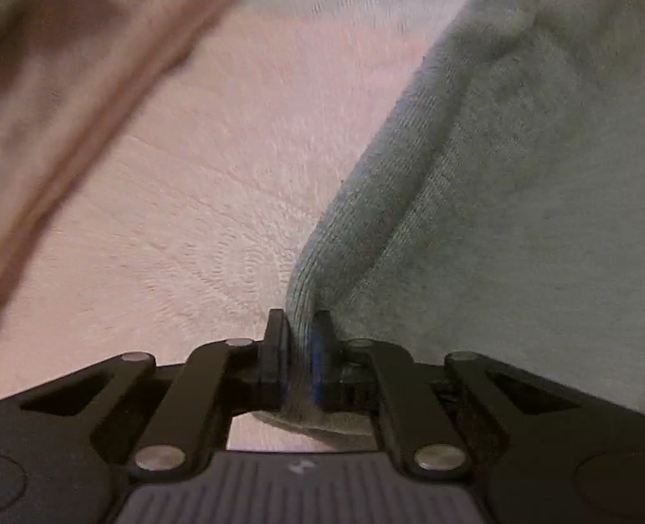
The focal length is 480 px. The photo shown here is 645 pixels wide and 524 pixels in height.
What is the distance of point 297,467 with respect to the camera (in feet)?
0.211

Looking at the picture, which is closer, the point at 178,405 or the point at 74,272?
the point at 178,405

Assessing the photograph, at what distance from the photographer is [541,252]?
23.5 cm

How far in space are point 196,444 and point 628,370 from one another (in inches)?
8.87

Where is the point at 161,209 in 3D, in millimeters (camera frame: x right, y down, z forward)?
(-127, -40, 361)

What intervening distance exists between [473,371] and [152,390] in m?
0.062

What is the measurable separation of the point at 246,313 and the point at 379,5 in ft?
0.955

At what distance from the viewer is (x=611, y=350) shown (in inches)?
8.34

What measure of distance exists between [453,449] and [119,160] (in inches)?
16.20

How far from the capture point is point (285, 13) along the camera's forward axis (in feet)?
1.364

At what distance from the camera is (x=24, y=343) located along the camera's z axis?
35.3 cm

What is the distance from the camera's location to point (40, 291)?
0.370 metres

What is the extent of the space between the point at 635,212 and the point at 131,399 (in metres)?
0.266

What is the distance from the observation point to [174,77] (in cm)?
42.8

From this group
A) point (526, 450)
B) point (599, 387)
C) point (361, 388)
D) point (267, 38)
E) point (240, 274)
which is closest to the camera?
point (526, 450)

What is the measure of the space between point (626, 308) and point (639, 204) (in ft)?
0.205

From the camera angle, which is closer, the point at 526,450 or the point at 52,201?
the point at 526,450

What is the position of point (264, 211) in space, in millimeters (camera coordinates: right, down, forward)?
(-40, -35, 329)

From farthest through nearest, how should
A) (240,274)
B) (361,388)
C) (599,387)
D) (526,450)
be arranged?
(240,274)
(599,387)
(361,388)
(526,450)

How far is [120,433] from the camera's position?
0.245 feet

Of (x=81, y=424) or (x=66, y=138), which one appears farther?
(x=66, y=138)

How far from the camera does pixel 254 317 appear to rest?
29.9cm

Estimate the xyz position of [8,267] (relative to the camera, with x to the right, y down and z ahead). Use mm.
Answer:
(-277, 11, 358)
